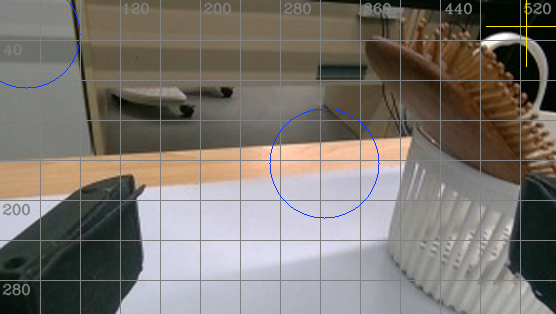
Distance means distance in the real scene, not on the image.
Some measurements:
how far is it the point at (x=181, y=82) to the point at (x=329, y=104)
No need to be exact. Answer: 39 inches
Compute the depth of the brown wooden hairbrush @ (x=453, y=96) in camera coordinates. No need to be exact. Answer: 7 inches
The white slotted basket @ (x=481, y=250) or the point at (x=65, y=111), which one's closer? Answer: the white slotted basket @ (x=481, y=250)
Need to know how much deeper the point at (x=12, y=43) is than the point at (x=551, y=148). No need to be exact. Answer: 36 inches
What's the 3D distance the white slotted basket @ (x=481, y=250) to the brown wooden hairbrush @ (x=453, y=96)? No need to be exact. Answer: 4 inches
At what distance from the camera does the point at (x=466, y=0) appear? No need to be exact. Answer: 48 inches
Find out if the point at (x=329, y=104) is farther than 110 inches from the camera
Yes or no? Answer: no
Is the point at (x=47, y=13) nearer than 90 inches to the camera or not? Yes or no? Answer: yes
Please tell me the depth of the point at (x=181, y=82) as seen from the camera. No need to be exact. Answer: 54 inches
